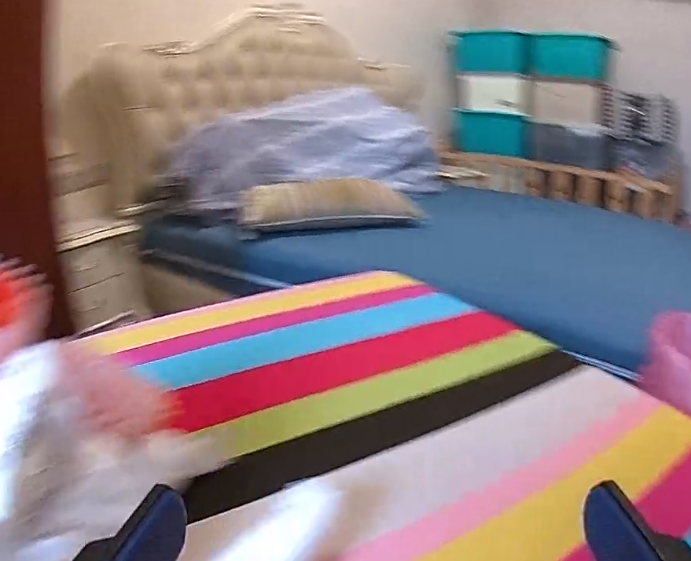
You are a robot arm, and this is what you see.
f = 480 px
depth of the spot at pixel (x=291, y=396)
35.8 cm.
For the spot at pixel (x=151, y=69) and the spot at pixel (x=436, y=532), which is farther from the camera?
The spot at pixel (x=151, y=69).
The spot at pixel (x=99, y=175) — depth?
184.9 cm.
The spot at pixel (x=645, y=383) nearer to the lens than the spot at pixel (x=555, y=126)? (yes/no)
Yes.
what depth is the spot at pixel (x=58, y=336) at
76.3 cm.
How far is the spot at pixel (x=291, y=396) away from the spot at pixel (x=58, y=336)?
62.7 cm.
